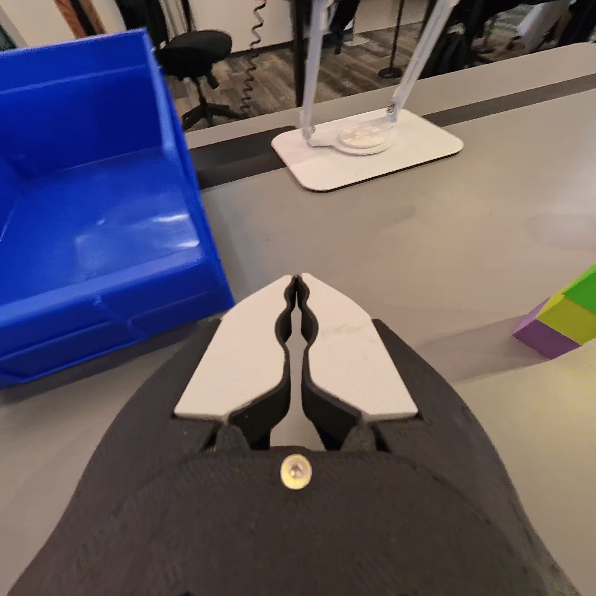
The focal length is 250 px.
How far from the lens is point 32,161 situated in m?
0.295

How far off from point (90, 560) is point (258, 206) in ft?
0.959

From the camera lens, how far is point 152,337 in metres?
0.200

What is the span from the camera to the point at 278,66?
3.059m

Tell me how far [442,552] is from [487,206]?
0.313 meters

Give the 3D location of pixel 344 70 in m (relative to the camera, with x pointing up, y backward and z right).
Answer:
(2.536, -2.793, 0.518)

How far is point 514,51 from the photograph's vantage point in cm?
268.4

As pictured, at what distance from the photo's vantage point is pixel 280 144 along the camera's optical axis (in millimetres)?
365

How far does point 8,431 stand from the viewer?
0.549 feet

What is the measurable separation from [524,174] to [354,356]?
0.358 m

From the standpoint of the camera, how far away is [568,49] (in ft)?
1.693

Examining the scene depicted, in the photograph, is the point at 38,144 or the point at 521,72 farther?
the point at 521,72

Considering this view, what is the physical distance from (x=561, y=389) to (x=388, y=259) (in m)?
0.145

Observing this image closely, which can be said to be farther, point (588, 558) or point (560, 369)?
point (560, 369)

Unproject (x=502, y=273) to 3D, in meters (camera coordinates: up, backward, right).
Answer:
(0.021, -0.212, 0.173)

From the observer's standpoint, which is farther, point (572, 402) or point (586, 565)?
point (572, 402)

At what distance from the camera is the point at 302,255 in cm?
24.2
